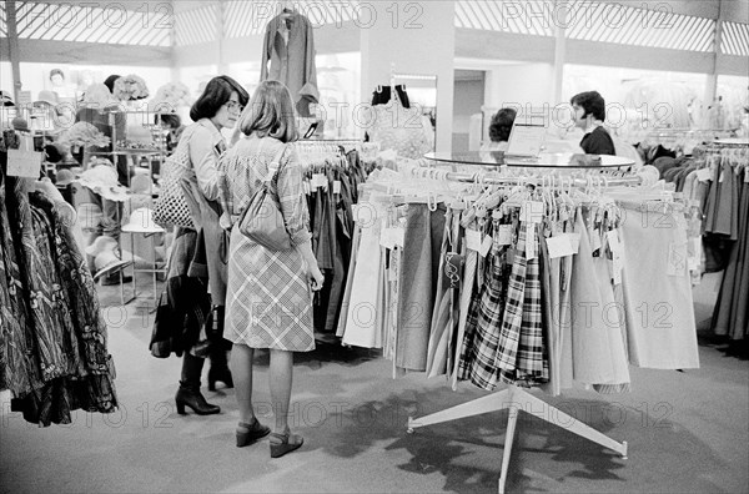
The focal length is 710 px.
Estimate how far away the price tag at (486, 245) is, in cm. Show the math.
Opposite edges: (490, 235), (480, 255)
True size ≈ 7.5 cm
Size in the image = √((490 - 480)² + (255 - 235)²) = 22 px
Distance = focal length · true size / size in the image = 710 · 7.5 / 22 = 242.0 cm
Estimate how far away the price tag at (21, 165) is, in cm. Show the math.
Opposite edges: (6, 164), (41, 164)
True size ≈ 10.2 cm
Size in the image = 41 - 6 = 35 px
Distance = focal length · true size / size in the image = 710 · 10.2 / 35 = 206.9 cm
